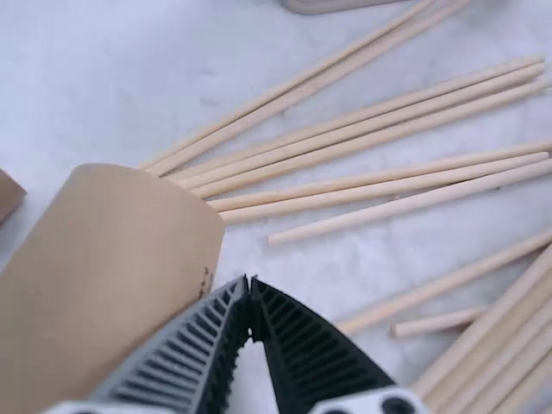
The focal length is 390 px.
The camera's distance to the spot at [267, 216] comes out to 17.4 centimetres.
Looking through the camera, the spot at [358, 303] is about 15.9 centimetres away.
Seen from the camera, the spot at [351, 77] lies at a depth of 19.7 centimetres.
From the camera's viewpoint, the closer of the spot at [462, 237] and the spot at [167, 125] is the spot at [462, 237].
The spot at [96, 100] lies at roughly 20.4 centimetres from the camera.
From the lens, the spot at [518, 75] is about 18.6 centimetres away.
